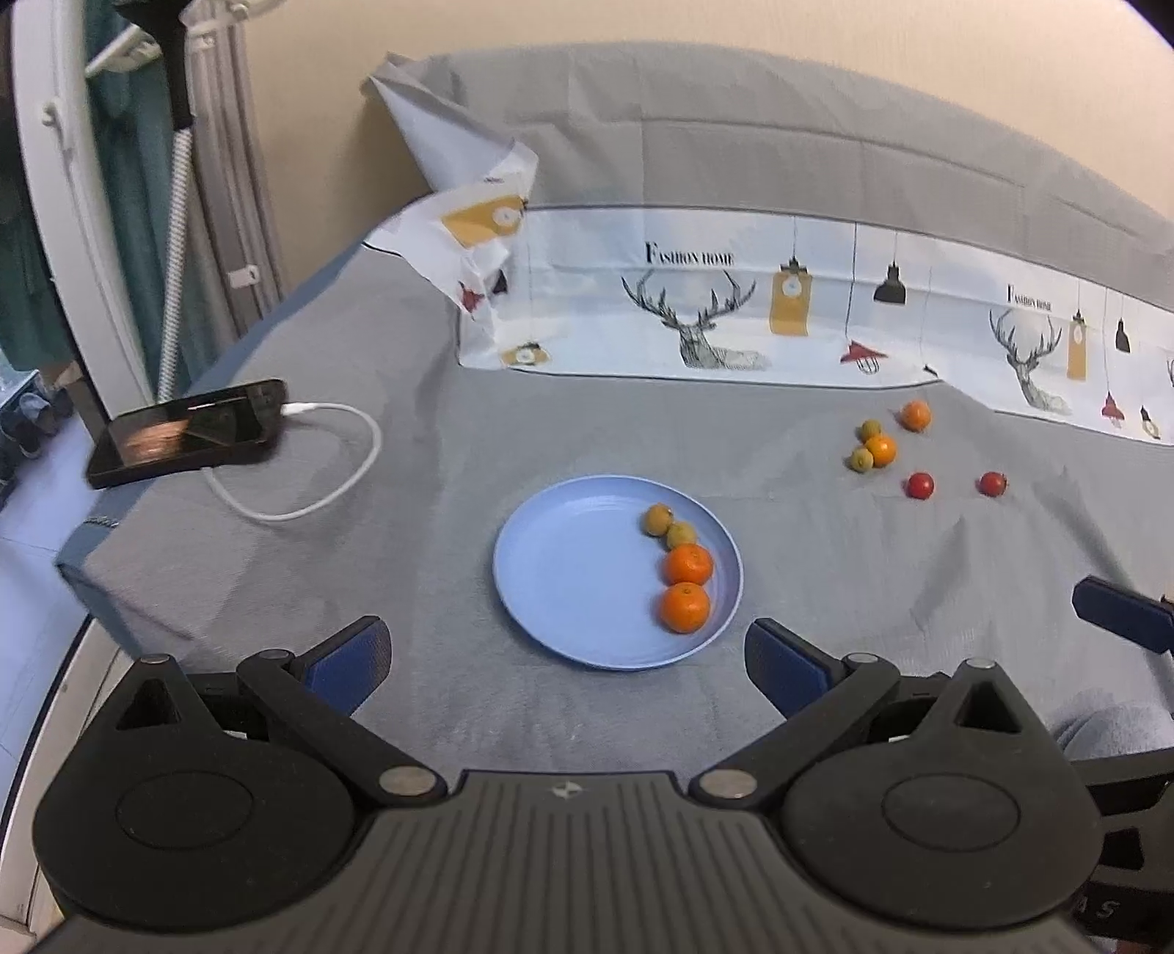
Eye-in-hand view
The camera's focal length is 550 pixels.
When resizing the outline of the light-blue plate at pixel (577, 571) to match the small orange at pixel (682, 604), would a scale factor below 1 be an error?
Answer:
No
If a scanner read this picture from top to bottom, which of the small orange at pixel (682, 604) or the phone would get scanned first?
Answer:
The phone
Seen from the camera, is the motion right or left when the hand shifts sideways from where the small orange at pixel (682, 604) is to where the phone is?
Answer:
Left
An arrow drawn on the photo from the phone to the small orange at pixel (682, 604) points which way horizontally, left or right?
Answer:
Right
